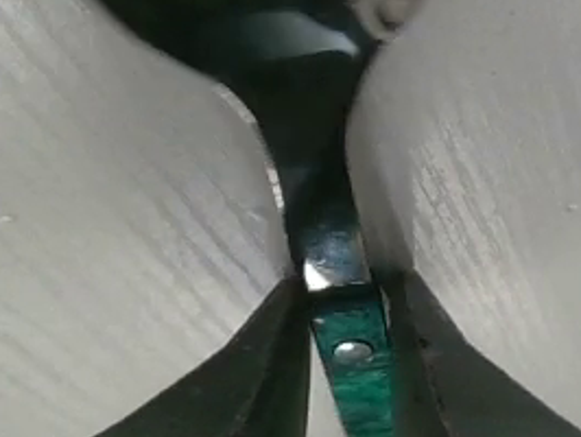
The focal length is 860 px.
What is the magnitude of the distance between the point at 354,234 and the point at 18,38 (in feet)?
0.186

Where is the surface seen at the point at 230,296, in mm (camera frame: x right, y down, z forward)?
(-10, 13, 149)

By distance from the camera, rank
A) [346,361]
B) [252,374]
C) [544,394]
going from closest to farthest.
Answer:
[252,374] < [346,361] < [544,394]

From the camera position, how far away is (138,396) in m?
0.170

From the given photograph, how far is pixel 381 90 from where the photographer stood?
11.6 centimetres

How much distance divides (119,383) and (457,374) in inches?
3.44

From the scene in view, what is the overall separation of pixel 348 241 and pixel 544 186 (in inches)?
1.26

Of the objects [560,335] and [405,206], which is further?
[560,335]

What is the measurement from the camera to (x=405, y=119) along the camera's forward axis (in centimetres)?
12.0

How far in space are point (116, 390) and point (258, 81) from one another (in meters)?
0.081

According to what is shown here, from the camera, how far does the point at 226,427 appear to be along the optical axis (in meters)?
0.084

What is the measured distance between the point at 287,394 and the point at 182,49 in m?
0.044

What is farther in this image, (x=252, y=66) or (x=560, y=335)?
(x=560, y=335)

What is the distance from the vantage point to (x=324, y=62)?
0.357 ft

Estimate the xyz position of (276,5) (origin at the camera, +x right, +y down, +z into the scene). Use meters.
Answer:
(-0.002, -0.025, 0.100)

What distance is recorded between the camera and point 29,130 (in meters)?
0.121

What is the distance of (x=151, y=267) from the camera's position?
143 mm

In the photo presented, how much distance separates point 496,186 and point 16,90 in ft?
0.232

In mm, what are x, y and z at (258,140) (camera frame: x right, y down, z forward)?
(-4, -11, 123)

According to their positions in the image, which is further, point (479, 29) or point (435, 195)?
point (435, 195)

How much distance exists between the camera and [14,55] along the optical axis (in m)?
0.112

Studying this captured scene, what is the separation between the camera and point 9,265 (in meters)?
0.141

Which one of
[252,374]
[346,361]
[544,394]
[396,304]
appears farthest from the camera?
[544,394]
